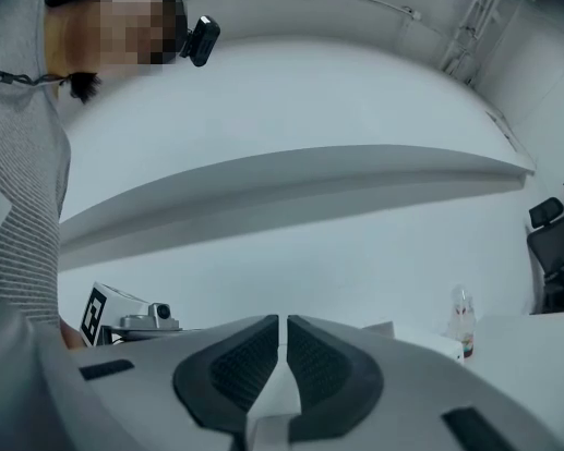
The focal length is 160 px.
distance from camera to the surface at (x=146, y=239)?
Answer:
50.2 cm.
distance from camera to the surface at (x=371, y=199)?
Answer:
55.4 cm.
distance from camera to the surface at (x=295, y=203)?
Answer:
54.3 cm.
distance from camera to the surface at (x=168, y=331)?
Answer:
14.1 cm.
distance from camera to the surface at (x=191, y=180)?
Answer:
43.6 cm.
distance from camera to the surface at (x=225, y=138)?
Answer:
41.5 cm.
